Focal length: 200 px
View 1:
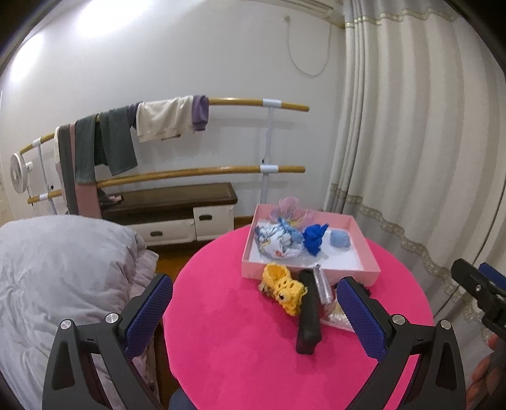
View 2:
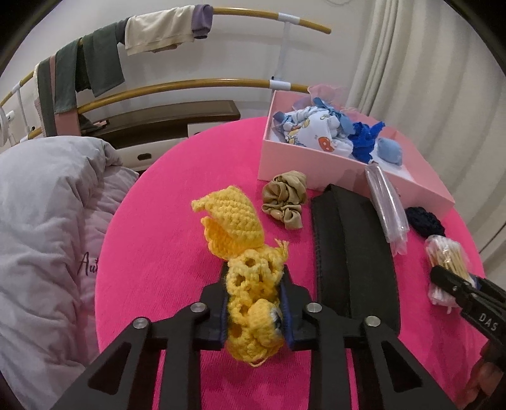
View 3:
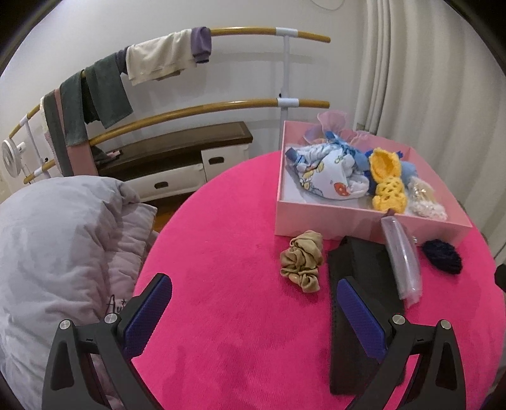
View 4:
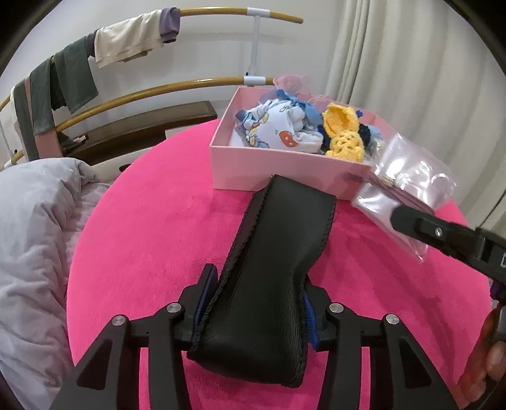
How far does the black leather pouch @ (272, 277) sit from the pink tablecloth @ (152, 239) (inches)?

4.2 inches

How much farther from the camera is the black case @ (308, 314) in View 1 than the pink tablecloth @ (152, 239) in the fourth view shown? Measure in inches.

4.1 inches

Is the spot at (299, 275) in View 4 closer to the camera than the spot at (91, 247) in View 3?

Yes

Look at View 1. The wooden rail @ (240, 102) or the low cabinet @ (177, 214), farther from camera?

The low cabinet

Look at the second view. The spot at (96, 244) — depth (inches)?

12.3 inches

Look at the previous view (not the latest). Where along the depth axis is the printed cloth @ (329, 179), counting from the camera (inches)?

8.3 inches

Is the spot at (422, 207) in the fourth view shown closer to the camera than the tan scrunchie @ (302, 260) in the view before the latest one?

Yes

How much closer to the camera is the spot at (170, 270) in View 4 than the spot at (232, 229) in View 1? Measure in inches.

55.0 inches

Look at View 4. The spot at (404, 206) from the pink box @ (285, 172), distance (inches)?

4.1 inches

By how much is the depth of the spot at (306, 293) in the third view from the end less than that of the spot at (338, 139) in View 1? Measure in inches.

58.4 inches

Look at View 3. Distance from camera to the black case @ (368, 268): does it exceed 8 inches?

No

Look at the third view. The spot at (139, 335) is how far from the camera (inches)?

2.6 inches

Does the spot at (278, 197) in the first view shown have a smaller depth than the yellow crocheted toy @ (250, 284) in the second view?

No

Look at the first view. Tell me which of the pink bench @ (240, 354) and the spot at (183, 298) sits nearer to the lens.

The pink bench @ (240, 354)

